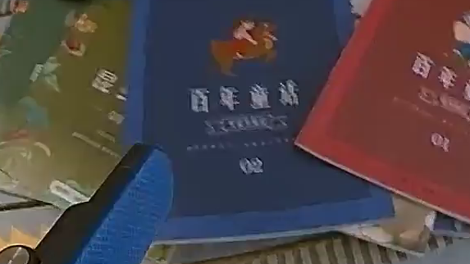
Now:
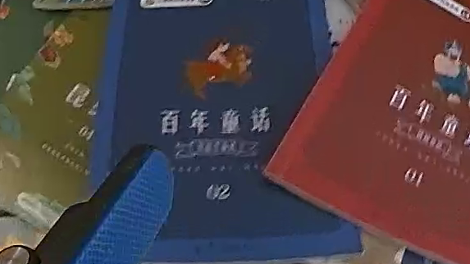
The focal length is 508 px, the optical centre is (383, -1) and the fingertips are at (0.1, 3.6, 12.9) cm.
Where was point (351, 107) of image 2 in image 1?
[376, 78]
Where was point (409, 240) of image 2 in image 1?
[439, 204]
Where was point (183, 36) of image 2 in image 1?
[207, 16]
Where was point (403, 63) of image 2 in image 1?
[424, 32]
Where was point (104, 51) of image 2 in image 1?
[129, 36]
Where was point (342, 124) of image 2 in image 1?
[368, 94]
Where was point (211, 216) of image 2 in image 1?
[244, 191]
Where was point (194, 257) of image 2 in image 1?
[230, 231]
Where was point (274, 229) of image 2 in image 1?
[307, 200]
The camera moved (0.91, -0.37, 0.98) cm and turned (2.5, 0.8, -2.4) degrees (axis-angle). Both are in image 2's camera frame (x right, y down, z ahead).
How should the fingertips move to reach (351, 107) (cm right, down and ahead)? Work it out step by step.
Same point in image 1: (376, 78)
Lens distortion: too large to triangulate
Depth ≈ 31.7 cm
Right of the camera ≈ -2.0 cm
Down from the camera ≈ 6.9 cm
Offset = (right, down, depth) - fingertips = (-2.0, 6.9, 31.7) - (0.1, 3.6, 12.9) = (-2.1, 3.3, 18.8) cm
Would the fingertips close on that exact spot? no
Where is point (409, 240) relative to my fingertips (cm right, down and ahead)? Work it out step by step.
Same point in image 1: (439, 204)
Lens distortion: noticeable, but triangulation still works here
With the camera's turn undone = (439, 204) rotated by (-2.5, -0.8, 2.4) degrees = (424, 232)
Disparity in x = 424 - 409 = 15 px
Pixels from centre = 424 - 383 = 41 px
Depth = (focal length * move right - pixels from centre * move ahead) / disparity = (508 * 0.91 - 41 * 0.98) / 15 = (462.28 - 40.18) / 15 = 422.1 / 15 = 28.1 cm
Right of the camera ≈ 1.6 cm
Down from the camera ≈ 14.5 cm
Offset = (right, down, depth) - fingertips = (1.6, 14.5, 28.1) - (0.1, 3.6, 12.9) = (1.5, 10.9, 15.2) cm
Would the fingertips close on that exact spot? no
